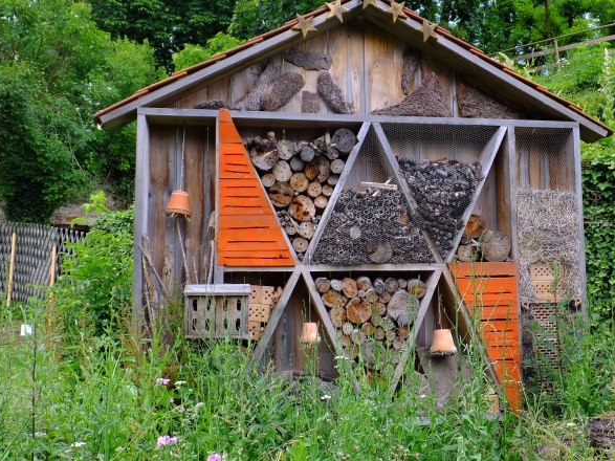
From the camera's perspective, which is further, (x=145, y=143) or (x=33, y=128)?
(x=33, y=128)

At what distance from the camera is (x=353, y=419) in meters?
3.07

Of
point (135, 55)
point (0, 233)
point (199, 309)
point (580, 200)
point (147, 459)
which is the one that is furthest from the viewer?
point (135, 55)

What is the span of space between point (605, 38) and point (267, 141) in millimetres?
16352

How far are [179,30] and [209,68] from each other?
16.2m

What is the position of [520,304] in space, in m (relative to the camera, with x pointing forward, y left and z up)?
(5.55, -1.88, -0.65)

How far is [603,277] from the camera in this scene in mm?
6605

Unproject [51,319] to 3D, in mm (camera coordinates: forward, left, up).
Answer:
(3212, 1263, -438)

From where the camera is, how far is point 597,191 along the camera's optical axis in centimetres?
682

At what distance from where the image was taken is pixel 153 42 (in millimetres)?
20551

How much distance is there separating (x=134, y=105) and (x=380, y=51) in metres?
2.20

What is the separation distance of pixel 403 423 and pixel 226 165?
8.90 feet

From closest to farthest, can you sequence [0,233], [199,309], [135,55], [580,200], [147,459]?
[147,459] → [199,309] → [580,200] → [0,233] → [135,55]

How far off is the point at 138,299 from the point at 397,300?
2.16 metres

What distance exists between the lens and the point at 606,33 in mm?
20467

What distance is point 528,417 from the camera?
11.6 feet

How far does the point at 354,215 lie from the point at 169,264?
161cm

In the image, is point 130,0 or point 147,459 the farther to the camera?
point 130,0

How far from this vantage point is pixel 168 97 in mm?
5310

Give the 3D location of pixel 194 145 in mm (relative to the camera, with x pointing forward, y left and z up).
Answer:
(5560, 978, 739)

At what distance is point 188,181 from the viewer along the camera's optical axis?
5.51 m

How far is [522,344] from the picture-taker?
555 cm

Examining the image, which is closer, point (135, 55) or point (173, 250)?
point (173, 250)
